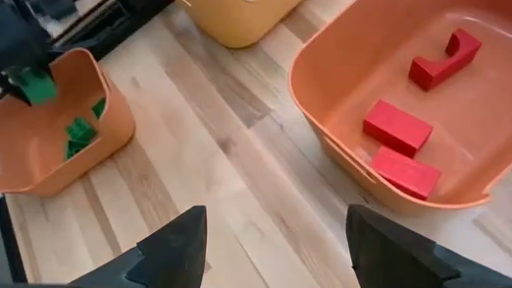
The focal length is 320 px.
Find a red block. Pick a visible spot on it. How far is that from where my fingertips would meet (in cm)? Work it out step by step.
Where the fingertips would meet: at (273, 221), depth ≈ 10.9 cm
Red block: at (399, 130), depth ≈ 31.8 cm
Ahead = object depth − fingertip depth = 31.8 − 10.9 = 20.9 cm
Right of the fingertips ≈ 14.8 cm
Down from the fingertips ≈ -5.5 cm
Distance = √(ahead² + right² + down²) = √(20.9² + 14.8² + (-5.5)²) = 26.2 cm
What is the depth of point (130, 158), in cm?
44.8
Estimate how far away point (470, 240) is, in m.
0.297
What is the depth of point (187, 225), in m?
0.088
